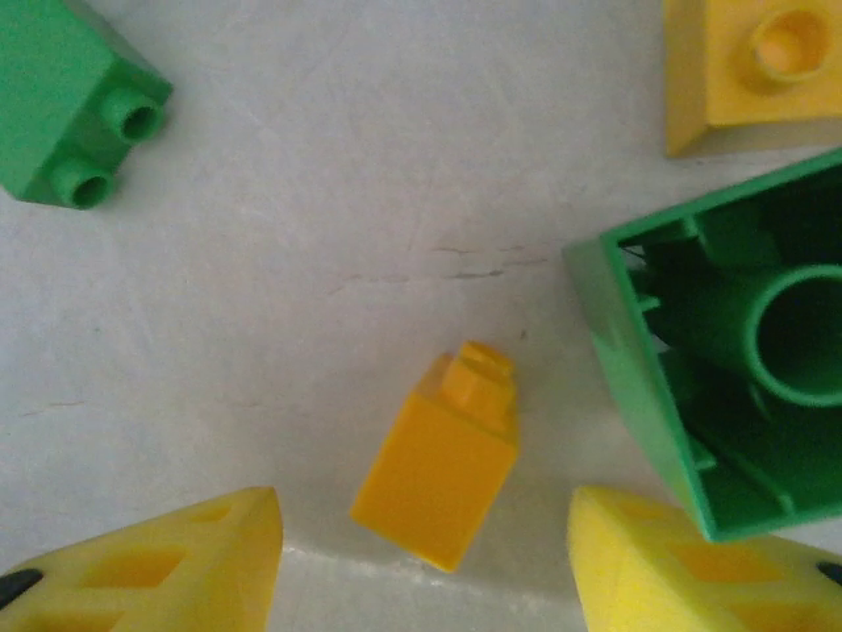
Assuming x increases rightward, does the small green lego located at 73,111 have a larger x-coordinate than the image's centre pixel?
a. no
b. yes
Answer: a
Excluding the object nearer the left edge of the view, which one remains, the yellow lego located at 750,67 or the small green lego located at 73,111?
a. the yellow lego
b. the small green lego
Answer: a
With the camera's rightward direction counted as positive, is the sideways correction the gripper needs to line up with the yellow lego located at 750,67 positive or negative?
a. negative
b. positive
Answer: b
